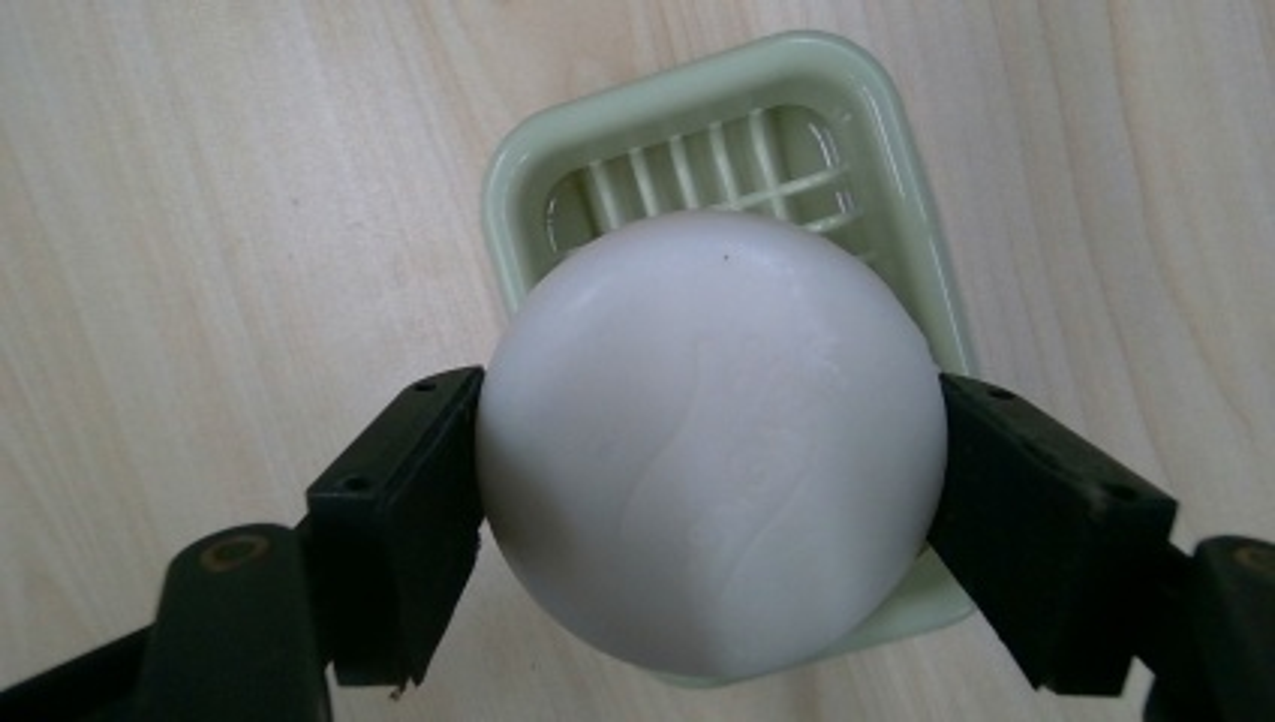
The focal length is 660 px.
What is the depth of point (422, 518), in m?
0.073
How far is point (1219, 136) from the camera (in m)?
0.152
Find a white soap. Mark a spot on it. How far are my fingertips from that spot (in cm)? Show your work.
Where the fingertips would meet: pixel (688, 398), depth ≈ 11.2 cm
White soap: pixel (714, 428), depth ≈ 7.7 cm
Ahead = object depth − fingertip depth = 7.7 − 11.2 = -3.5 cm
Right of the fingertips ≈ 0.0 cm
Down from the fingertips ≈ 0.1 cm
Distance = √(ahead² + right² + down²) = √((-3.5)² + 0.0² + 0.1²) = 3.5 cm
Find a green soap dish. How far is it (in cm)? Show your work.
Position in the image: (762, 130)
Edge pixels: (502, 150), (934, 208)
Span in pixels = √((934 − 502)² + (208 − 150)²) = 436 px
Physical span ≈ 8.4 cm
Distance from the camera = focal length × physical span ÷ span in pixels = 660 × 8.4 ÷ 436 = 12.7 cm
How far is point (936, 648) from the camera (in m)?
0.166
